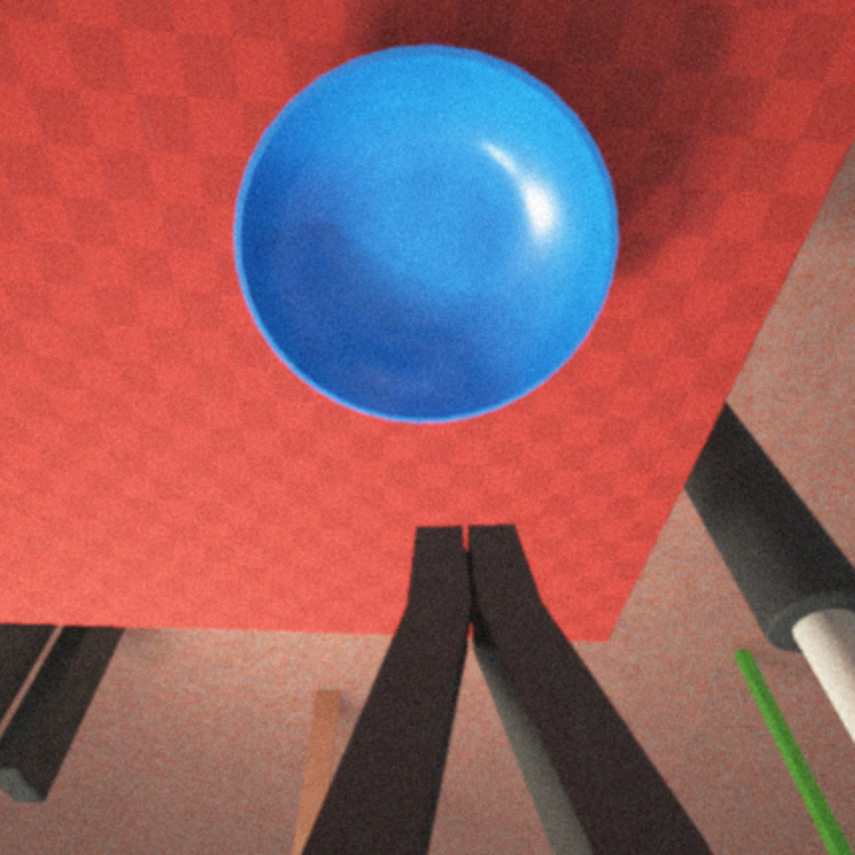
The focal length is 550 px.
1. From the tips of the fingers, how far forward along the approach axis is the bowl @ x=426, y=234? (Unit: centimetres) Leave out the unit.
19.9
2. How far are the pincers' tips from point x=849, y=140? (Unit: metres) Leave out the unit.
0.280
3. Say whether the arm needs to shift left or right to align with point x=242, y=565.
left
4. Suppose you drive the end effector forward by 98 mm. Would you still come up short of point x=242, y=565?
yes
